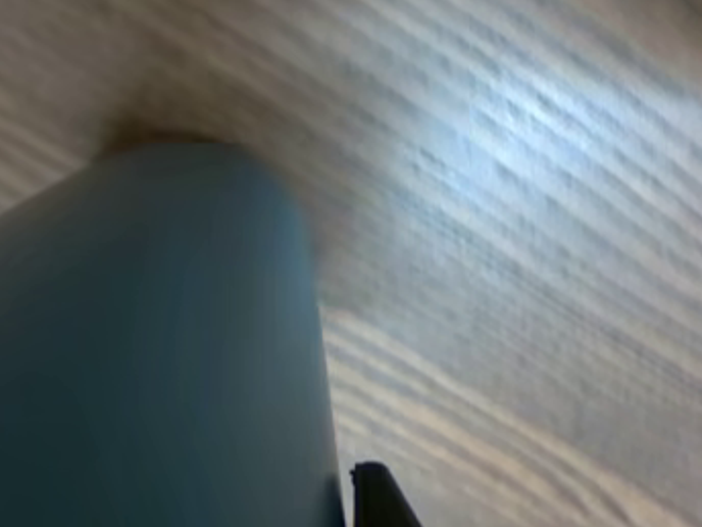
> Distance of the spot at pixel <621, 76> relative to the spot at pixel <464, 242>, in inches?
2.5
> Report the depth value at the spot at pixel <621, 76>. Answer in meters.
0.181
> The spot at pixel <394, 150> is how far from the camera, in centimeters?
18.4
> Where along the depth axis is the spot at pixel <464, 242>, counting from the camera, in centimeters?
19.4
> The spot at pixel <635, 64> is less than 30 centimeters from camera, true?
Yes
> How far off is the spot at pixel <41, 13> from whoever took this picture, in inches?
6.6
